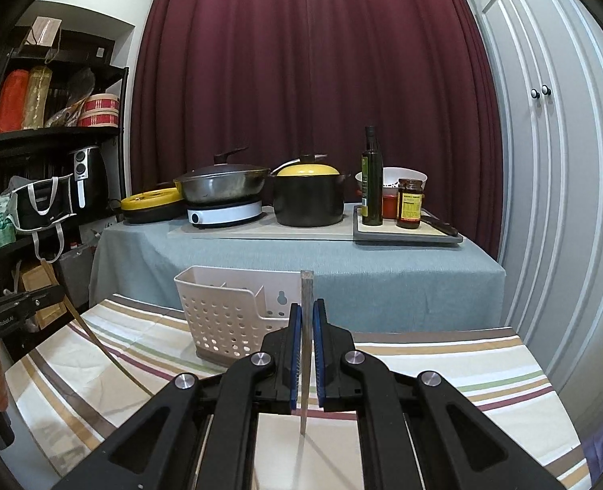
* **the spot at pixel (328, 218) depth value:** 69.6cm.
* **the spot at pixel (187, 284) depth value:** 31.6cm.
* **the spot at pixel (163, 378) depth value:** 30.5cm.
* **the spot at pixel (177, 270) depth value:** 61.8cm.
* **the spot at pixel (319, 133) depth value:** 94.5cm.
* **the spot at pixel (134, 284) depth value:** 68.1cm.
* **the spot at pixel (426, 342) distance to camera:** 37.2cm.
